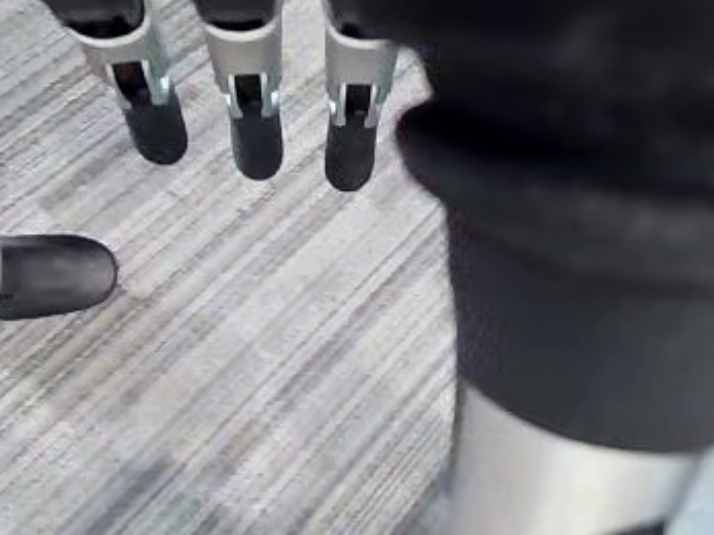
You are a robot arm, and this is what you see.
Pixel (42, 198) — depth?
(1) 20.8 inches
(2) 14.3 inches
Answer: (1) 20.8 inches
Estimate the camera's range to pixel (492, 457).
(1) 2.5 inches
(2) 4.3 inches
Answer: (1) 2.5 inches
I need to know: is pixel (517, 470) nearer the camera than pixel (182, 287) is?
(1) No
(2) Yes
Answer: (2) Yes
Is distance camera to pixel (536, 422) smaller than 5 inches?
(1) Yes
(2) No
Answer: (1) Yes
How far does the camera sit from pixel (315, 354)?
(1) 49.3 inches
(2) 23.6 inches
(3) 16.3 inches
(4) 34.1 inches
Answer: (2) 23.6 inches
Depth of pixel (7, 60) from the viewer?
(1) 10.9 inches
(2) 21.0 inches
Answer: (2) 21.0 inches
